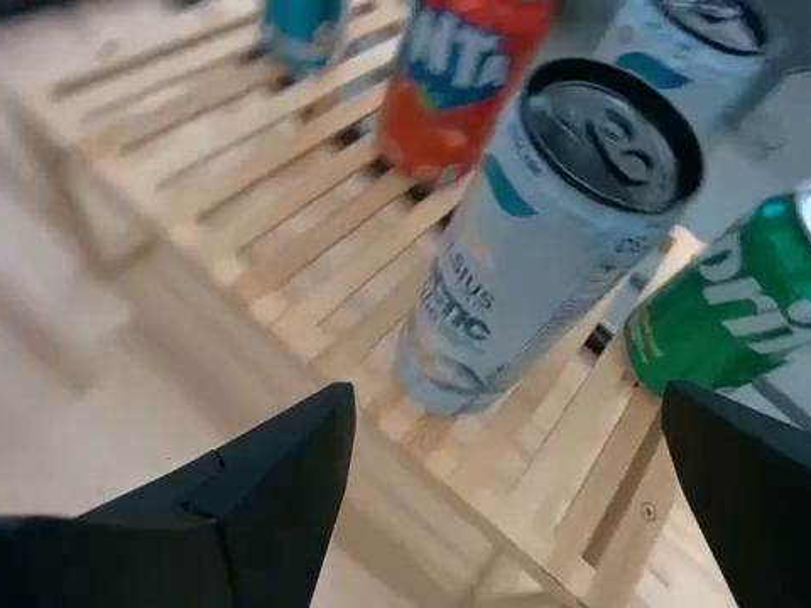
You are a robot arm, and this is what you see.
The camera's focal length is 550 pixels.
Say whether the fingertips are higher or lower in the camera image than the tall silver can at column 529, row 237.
lower
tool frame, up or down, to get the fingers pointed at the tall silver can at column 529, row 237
up
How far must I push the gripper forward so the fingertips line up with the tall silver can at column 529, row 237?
approx. 5.6 centimeters
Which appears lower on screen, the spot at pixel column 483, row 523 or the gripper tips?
the spot at pixel column 483, row 523
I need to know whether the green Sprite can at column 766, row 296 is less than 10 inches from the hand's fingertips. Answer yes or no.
yes
